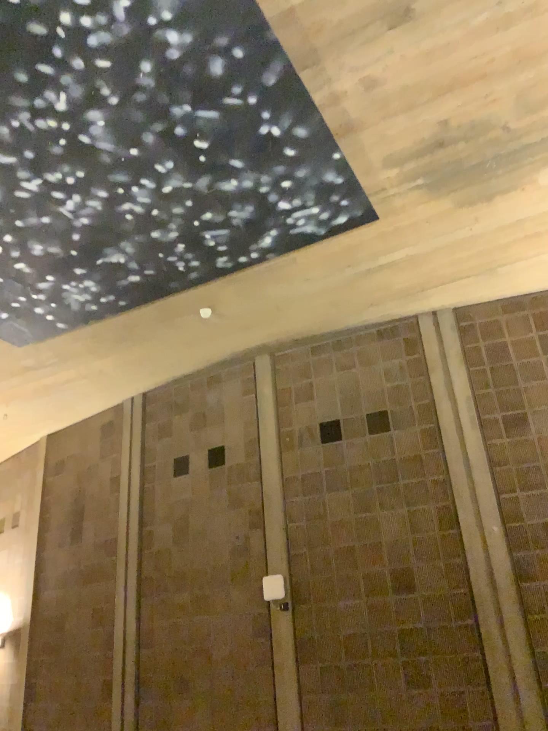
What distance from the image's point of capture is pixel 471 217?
493cm

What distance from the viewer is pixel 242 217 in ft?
15.6

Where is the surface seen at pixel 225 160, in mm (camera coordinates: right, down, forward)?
(-318, -1331, 4109)

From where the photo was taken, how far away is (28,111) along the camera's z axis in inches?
144

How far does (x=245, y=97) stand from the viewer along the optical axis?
3664mm

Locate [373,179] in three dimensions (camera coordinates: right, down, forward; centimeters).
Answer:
(74, -131, 449)

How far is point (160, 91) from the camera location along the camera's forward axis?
3.58 m

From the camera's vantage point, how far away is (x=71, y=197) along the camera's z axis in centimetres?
432

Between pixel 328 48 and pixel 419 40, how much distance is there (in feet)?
1.70

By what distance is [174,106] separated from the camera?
12.1ft

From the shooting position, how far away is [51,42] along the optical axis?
3260mm

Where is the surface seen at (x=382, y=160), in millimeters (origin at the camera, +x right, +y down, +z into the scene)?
(772, -1392, 4297)

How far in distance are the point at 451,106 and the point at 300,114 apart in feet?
3.20

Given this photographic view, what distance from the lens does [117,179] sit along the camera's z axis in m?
4.21
